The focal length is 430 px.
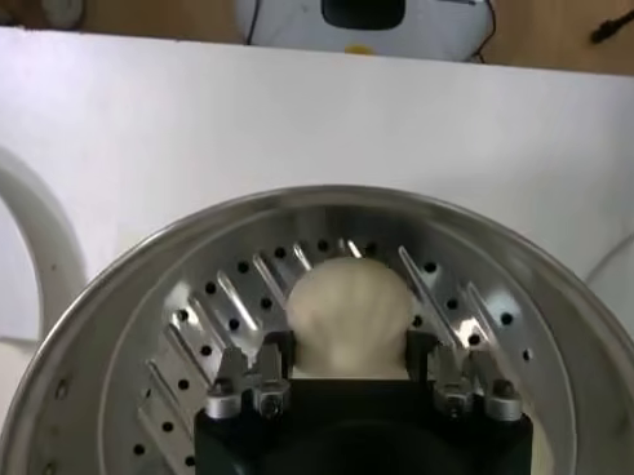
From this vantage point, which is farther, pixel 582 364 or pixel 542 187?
pixel 542 187

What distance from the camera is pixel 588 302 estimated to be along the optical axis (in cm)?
17.6

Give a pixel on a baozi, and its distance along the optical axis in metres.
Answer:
[350, 318], 0.220 metres

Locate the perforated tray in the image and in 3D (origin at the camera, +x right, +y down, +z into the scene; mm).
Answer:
(202, 338), at (-67, 59, 251)

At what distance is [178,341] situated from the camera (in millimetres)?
253

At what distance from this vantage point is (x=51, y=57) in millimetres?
394

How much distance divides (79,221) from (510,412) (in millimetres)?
395

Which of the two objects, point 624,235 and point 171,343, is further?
point 624,235

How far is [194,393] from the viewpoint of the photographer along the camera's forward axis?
0.257m

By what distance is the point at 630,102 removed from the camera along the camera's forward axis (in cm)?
38.4

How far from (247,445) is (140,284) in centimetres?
12.5

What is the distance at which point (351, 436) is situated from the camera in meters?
0.135

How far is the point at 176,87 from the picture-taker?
1.292 ft

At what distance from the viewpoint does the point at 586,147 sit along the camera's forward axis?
38.7cm

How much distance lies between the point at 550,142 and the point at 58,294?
1.580 feet

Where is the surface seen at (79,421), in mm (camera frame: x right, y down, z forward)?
(-127, 98, 229)

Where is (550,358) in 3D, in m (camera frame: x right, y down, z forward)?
(0.133, 0.069, 0.238)

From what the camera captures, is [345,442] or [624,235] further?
[624,235]

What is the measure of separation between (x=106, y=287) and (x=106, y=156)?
0.827 feet
